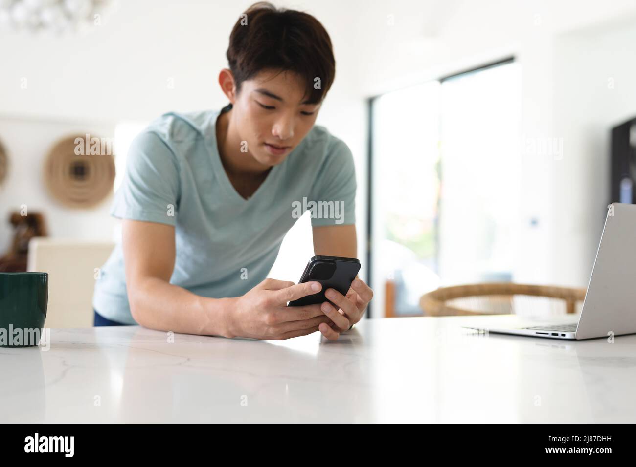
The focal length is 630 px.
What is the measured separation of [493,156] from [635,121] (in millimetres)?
1174

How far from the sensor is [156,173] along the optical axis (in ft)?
3.97

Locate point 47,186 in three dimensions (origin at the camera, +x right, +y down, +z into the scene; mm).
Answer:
(-1908, -333, 4465)

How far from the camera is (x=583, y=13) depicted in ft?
11.0

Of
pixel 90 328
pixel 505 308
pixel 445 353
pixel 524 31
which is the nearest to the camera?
pixel 445 353

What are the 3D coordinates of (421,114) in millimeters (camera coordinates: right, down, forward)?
(803, -924, 4906)

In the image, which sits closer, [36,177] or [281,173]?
[281,173]

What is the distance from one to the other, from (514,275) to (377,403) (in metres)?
3.46

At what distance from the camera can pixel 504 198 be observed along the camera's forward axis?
420 centimetres

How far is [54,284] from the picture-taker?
1871 millimetres

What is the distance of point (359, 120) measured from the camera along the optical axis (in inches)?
215

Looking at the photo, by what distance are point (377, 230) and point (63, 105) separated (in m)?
2.65

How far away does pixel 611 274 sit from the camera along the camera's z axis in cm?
99

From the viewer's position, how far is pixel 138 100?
184 inches

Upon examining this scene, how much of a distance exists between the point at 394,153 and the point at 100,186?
2.32 metres

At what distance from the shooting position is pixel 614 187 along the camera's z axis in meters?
3.38

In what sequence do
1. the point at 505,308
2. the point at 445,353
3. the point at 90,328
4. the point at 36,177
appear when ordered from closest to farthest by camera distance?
the point at 445,353, the point at 90,328, the point at 505,308, the point at 36,177

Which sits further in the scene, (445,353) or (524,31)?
(524,31)

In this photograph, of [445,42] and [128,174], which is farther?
[445,42]

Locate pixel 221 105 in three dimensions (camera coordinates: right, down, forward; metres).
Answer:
(-0.76, -1.02, 5.00)

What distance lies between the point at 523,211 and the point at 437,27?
159 centimetres

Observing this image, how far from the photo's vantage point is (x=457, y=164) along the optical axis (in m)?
4.59

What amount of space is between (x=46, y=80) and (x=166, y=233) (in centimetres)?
381
